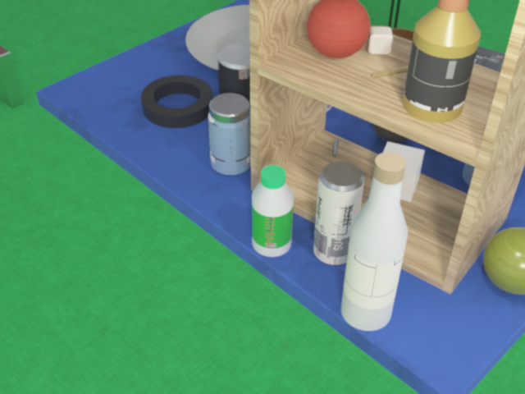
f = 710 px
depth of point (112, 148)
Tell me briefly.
The camera is 1.082 m from point (112, 148).

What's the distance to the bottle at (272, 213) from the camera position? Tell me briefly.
Depth: 0.865 m.

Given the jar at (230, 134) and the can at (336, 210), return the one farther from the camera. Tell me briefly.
The jar lies farther out.

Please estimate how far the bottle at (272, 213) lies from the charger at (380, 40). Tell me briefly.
Roughly 0.248 m in a straight line.

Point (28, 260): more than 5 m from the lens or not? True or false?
False.

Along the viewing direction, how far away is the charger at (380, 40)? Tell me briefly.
0.872 m or so.

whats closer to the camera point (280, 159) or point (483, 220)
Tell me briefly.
Point (483, 220) sits closer.

